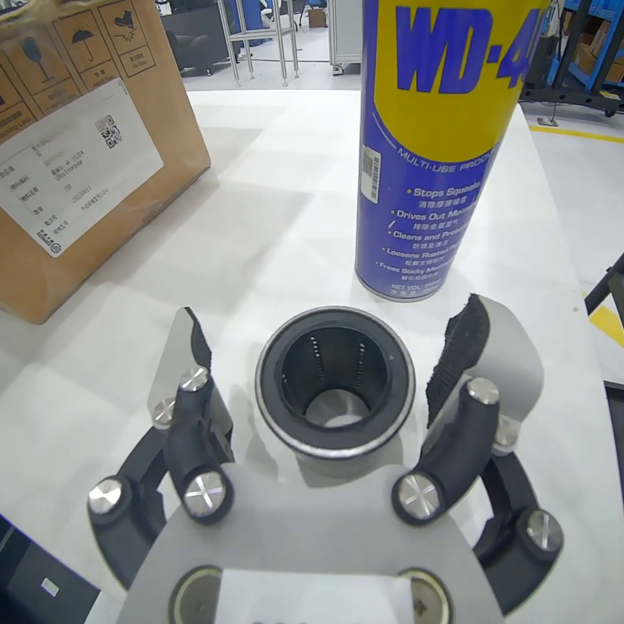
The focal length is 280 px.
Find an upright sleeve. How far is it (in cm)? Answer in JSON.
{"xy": [335, 385], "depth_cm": 15.4}
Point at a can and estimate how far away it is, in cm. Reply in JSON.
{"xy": [429, 176], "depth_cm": 11.8}
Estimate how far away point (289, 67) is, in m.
3.128
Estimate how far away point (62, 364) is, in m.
0.184
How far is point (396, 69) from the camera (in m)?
0.094
